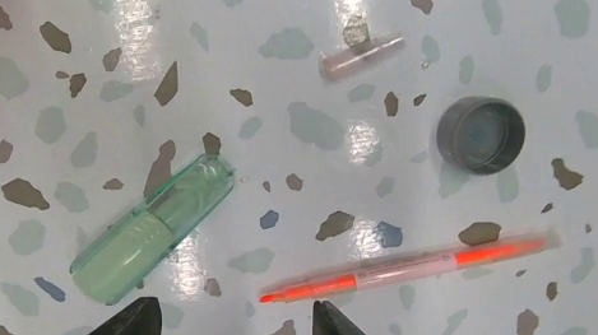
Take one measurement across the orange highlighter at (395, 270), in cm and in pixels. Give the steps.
Actual size ≈ 14.7 cm
Opposite edges: (264, 294), (558, 241)
Size in the image = √((558 - 264)² + (294 - 241)²) = 299 px
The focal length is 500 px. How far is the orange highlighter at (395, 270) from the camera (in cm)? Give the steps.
Distance from the camera = focal length × actual size / size in the image = 500 × 14.7 / 299 = 24.6 cm
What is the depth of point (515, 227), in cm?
23.9
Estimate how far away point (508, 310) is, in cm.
25.3
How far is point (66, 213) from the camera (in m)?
0.221
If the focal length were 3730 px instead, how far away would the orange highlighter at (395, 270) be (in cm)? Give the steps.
Distance from the camera = focal length × actual size / size in the image = 3730 × 14.7 / 299 = 183.4 cm
